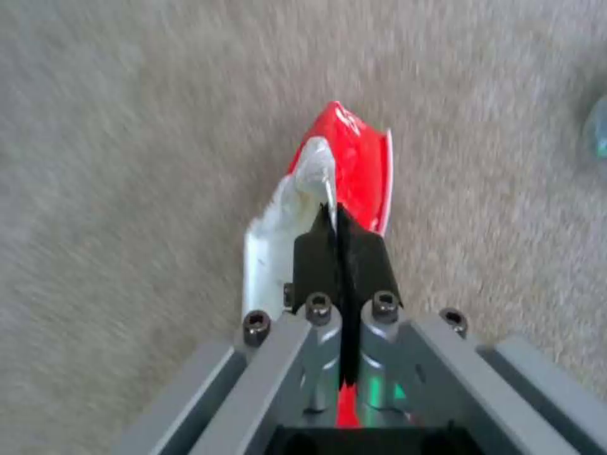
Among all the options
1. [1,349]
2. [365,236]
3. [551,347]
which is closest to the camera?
[365,236]

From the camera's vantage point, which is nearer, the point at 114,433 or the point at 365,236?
the point at 365,236

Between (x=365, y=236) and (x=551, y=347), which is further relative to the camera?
(x=551, y=347)

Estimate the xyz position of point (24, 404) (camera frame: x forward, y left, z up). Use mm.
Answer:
(170, 155, -73)

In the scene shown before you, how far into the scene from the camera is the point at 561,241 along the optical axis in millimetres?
249

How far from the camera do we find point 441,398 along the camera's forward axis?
7.2 centimetres

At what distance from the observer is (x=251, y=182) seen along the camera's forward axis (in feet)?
0.687

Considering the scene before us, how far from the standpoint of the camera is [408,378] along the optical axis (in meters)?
0.085

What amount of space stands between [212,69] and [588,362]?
1.080 ft

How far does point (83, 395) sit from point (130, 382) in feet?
0.082

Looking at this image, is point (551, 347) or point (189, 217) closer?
point (189, 217)

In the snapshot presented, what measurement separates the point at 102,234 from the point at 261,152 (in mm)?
107

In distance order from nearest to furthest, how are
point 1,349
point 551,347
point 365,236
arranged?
point 365,236 < point 1,349 < point 551,347

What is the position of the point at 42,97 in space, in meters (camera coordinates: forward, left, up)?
(0.192, 0.165, 0.062)

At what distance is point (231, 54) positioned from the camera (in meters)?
0.219

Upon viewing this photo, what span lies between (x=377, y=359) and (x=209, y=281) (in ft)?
0.435

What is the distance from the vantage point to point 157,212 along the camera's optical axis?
196 millimetres

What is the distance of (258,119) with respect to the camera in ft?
0.710

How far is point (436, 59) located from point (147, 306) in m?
0.257

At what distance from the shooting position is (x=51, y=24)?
0.653 ft

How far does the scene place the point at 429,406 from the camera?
0.250 ft

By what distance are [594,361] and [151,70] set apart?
1.207 feet

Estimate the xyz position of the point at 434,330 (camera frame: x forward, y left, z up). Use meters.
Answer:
(0.078, -0.033, -0.020)
